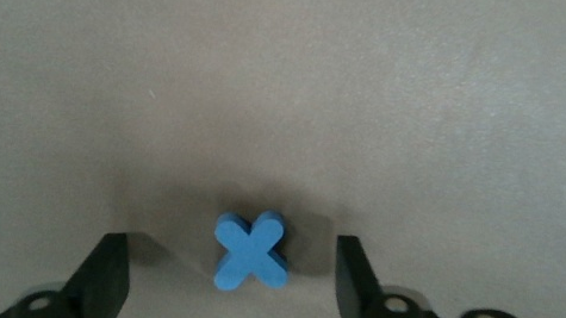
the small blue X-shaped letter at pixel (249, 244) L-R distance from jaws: 0.7 centimeters right
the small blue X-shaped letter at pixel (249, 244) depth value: 14.8 centimeters
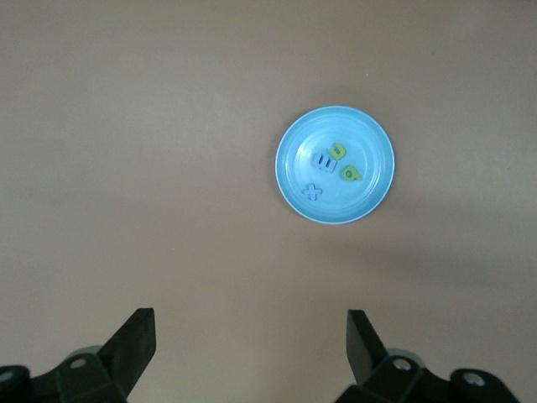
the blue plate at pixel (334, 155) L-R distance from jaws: 11.9 centimeters right
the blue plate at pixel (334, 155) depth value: 56.4 centimeters
